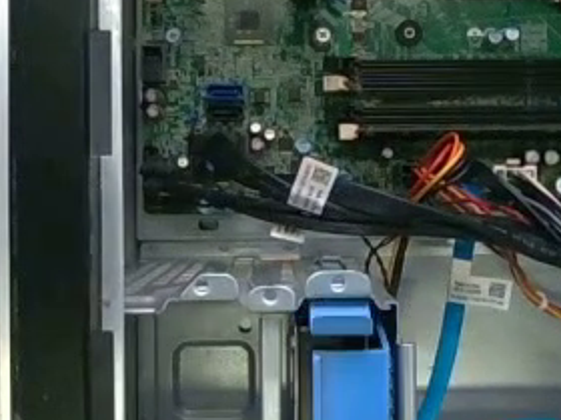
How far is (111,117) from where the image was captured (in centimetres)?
20.2

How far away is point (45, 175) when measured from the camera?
197 millimetres

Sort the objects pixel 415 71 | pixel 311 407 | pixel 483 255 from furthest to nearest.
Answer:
pixel 415 71, pixel 483 255, pixel 311 407

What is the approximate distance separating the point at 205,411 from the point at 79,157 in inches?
8.10

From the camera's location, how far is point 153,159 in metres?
0.341

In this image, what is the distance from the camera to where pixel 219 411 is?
0.373m

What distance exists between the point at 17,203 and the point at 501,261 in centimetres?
19.9

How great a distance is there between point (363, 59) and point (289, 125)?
0.146 ft

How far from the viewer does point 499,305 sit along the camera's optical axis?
316 mm

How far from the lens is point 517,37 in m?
0.352

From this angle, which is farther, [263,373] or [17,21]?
[263,373]

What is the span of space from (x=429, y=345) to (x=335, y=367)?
0.532 feet

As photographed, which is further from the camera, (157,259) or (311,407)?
(157,259)

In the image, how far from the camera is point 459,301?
319 millimetres

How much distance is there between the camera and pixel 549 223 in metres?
0.301

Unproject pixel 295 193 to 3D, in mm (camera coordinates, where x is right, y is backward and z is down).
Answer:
(5, -284, -6)

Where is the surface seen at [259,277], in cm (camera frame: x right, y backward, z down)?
(-0.6, -24.0, 2.0)

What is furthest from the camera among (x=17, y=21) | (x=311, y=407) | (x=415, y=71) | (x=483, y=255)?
(x=415, y=71)

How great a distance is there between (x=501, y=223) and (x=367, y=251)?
0.175 feet

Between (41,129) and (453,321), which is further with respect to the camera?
(453,321)

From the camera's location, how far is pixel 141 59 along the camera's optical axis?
0.350 meters

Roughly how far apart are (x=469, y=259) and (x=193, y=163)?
11.7cm

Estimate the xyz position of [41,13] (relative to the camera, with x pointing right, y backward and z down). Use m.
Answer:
(-0.059, -0.195, -0.049)
